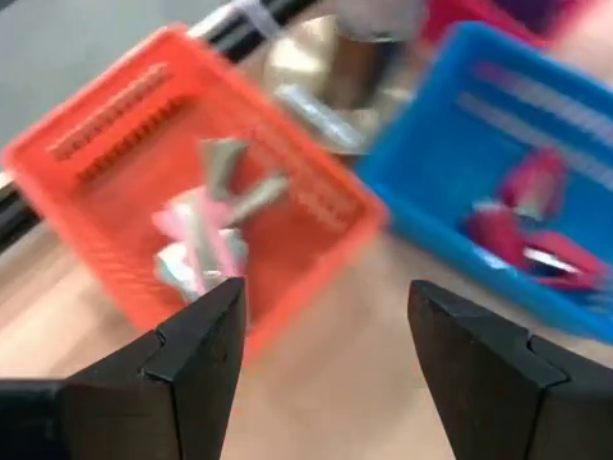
Operator: What is the remaining forward travel for the fingers to reach the orange basket @ (104, 161)?
Robot: 143 mm
Operator: To get my fingers lined up with the orange basket @ (104, 161), which way and how far do I move sideways?
Robot: left: 120 mm
Operator: sideways offset the blue basket @ (503, 104) vs gripper
Robot: right: 111 mm
Operator: The blue basket @ (503, 104) relative to the end effector axis, up/down, as seen from the wrist camera?
Robot: up: 45 mm
Operator: Tool frame: the orange basket @ (104, 161)'s up/down offset from the tool axis?
Robot: up: 13 mm
Operator: How far to go forward till I'm level with the blue basket @ (503, 104)?
Robot: 153 mm
